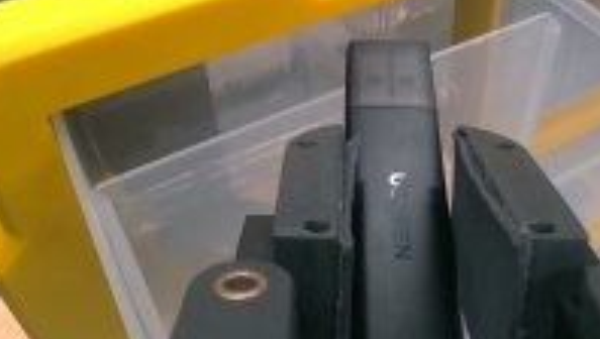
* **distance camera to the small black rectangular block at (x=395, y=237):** 4 in
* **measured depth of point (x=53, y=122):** 5 in
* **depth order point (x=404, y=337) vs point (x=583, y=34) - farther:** point (x=583, y=34)
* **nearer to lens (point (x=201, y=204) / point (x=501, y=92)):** point (x=201, y=204)
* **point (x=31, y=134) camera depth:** 5 in
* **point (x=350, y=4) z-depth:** 6 in
